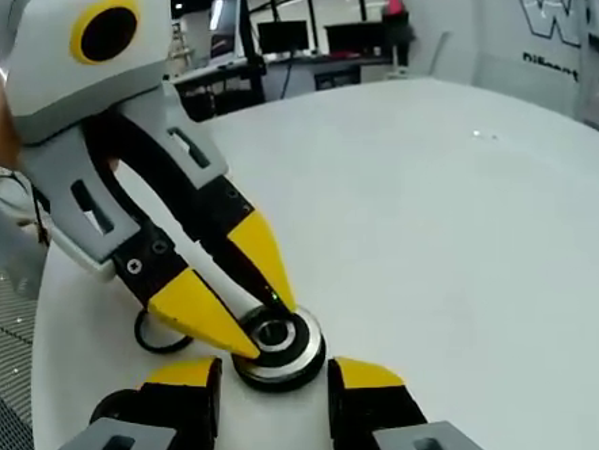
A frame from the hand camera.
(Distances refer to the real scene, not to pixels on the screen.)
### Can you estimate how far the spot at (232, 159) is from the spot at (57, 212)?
Estimated: 28.3 cm.

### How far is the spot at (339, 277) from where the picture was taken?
The spot at (339, 277) sits about 17.1 cm away.

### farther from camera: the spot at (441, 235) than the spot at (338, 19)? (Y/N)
N.

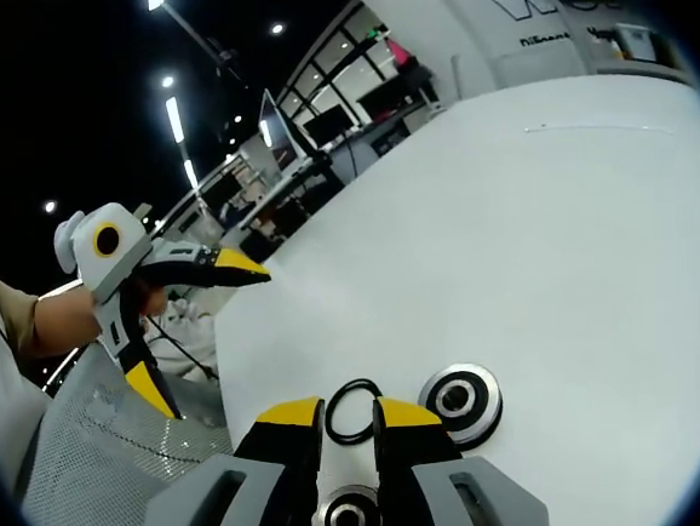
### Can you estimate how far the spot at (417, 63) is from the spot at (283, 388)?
Estimated: 231.6 cm.

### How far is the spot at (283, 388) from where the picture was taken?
The spot at (283, 388) sits about 20.6 cm away.

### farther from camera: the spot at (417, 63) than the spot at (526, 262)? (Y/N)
Y.

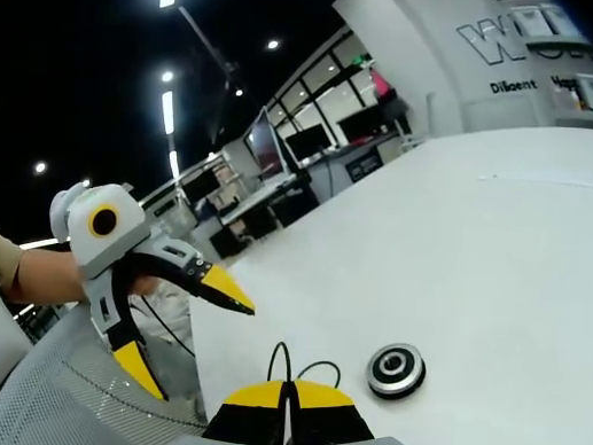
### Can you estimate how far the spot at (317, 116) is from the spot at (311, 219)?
Estimated: 337.1 cm.

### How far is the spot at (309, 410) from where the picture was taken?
The spot at (309, 410) sits about 6.7 cm away.

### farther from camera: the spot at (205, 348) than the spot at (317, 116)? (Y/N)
N.

